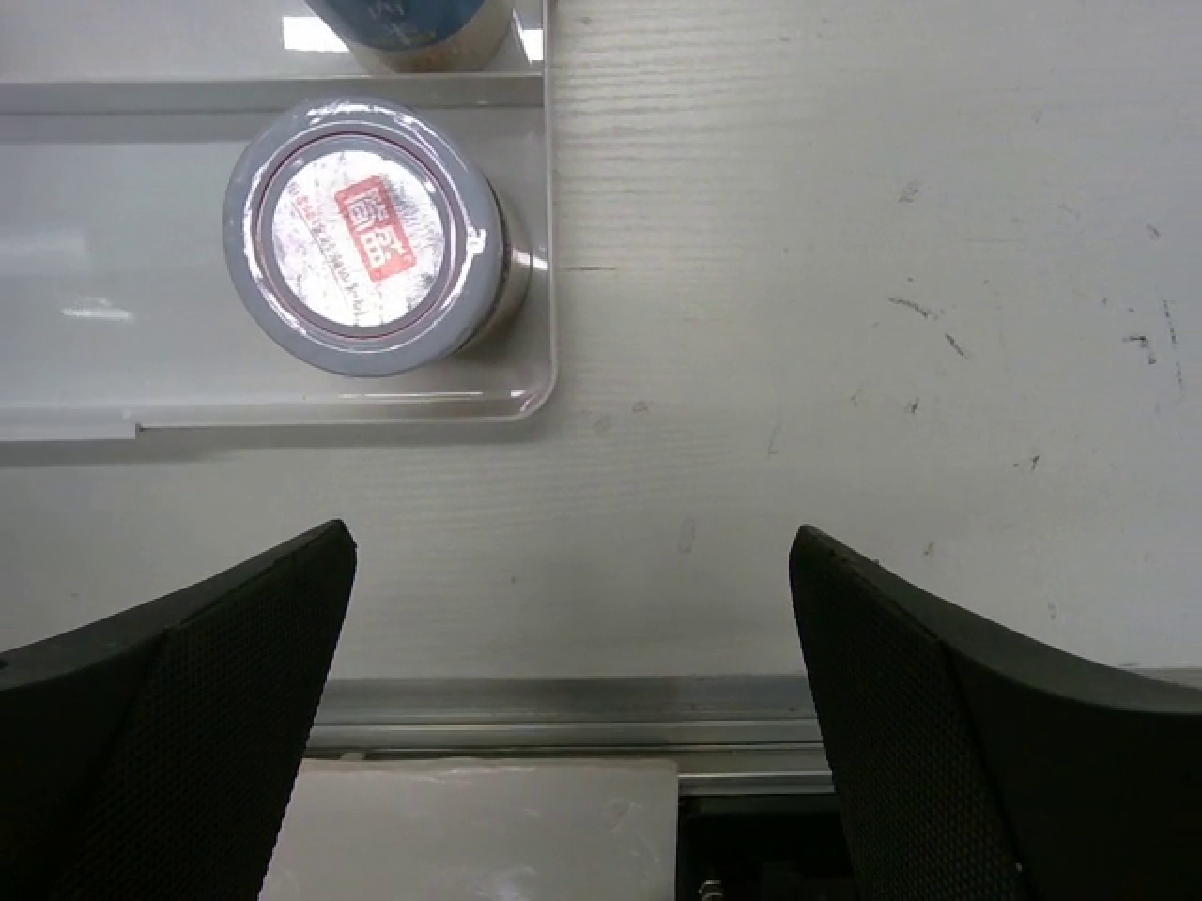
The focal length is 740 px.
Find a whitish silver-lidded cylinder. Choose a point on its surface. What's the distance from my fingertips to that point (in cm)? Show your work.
Where the fingertips would meet: pixel (570, 543), depth ≈ 14.9 cm
Whitish silver-lidded cylinder: pixel (378, 258), depth ≈ 16.2 cm
Forward = object depth - fingertip depth = 16.2 - 14.9 = 1.3 cm
Right of the fingertips ≈ -4.3 cm
Down from the fingertips ≈ -6.2 cm
Distance = √(forward² + right² + down²) = √(1.3² + (-4.3)² + (-6.2)²) = 7.7 cm
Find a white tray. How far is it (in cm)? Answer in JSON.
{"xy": [132, 111], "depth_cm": 24.3}
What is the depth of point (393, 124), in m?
0.157
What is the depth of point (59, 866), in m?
0.073
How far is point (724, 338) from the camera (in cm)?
26.4
